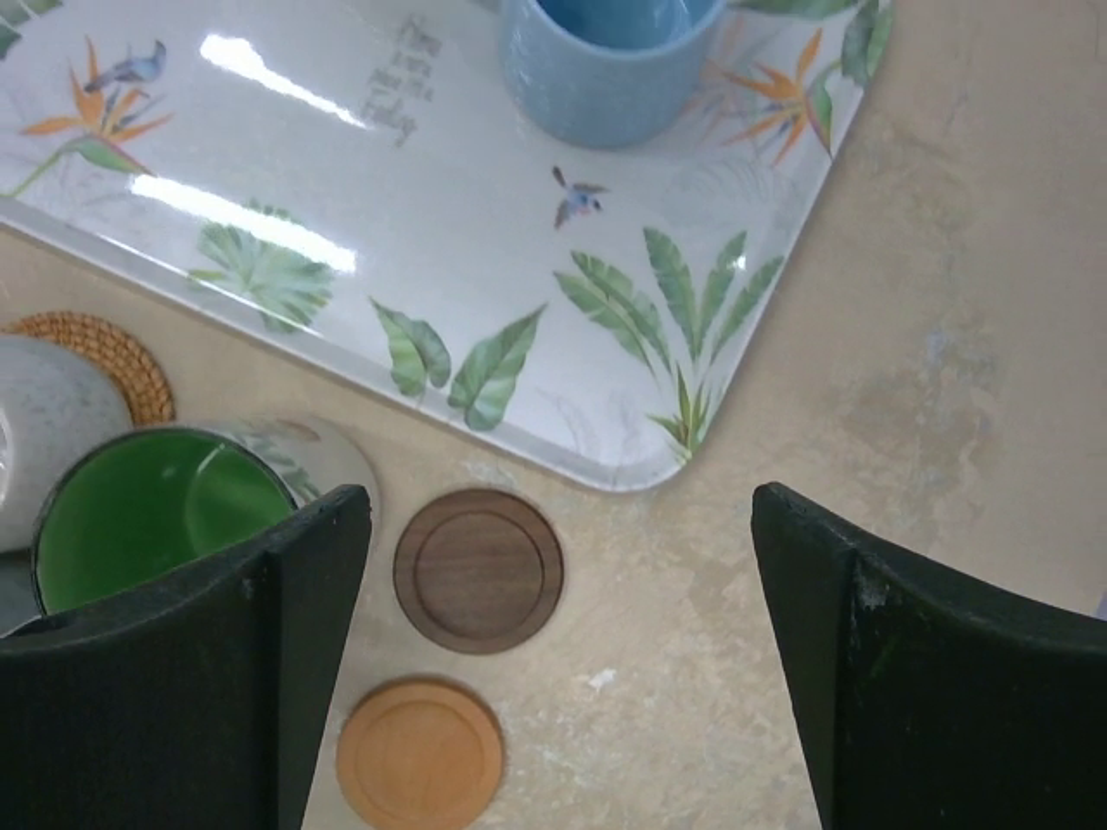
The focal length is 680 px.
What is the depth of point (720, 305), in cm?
35.8
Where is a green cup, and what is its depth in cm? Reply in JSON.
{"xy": [163, 497], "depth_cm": 31.7}
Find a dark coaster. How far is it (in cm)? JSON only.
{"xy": [478, 574], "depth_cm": 36.1}
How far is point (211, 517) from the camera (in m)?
0.343
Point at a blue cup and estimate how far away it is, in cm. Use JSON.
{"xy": [601, 73], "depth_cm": 27.3}
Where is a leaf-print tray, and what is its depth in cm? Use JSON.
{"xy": [320, 173], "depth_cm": 34.1}
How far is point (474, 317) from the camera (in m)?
0.351
